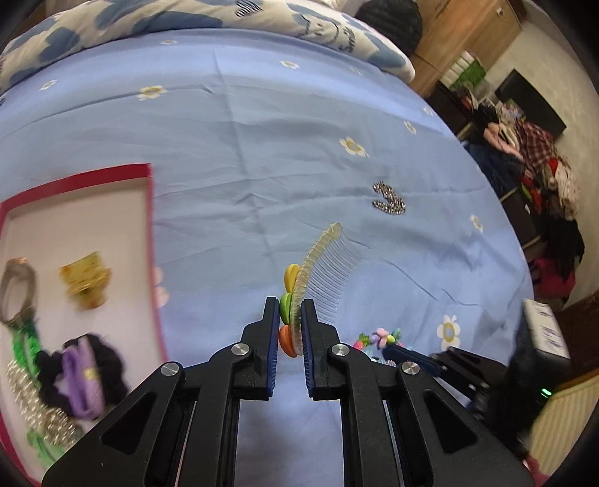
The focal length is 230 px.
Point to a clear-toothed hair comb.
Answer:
[322,277]

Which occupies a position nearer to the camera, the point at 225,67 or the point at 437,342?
the point at 437,342

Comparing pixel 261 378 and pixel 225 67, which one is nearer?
pixel 261 378

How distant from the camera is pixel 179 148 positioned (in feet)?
0.72

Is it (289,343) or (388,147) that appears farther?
(388,147)

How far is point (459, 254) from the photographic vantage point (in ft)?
0.97

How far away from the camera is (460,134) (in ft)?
4.27

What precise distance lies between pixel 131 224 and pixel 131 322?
8.4 centimetres

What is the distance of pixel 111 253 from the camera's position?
5.86 inches

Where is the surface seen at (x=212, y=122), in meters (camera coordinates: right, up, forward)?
(-0.096, 0.156, 0.251)

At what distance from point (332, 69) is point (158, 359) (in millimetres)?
733

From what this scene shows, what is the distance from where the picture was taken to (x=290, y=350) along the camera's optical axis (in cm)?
11.5

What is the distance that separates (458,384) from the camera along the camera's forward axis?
0.13 metres

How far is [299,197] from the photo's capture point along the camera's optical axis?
0.792 ft

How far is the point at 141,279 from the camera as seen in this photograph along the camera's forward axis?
0.494ft

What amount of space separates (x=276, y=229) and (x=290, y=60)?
0.51 metres

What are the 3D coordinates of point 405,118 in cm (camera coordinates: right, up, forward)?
(32.1, 35.2, 50.7)

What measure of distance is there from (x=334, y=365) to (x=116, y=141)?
0.30m
